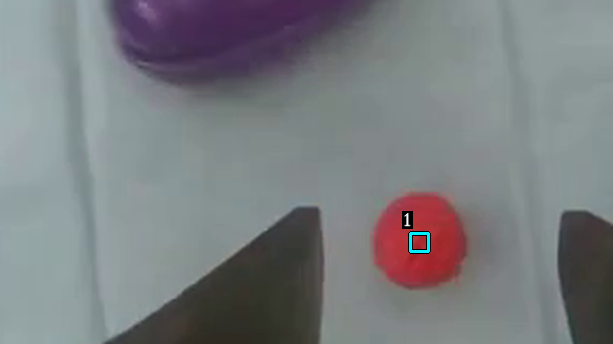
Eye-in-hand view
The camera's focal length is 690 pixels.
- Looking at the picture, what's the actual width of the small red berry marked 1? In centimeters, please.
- 2.2 centimeters
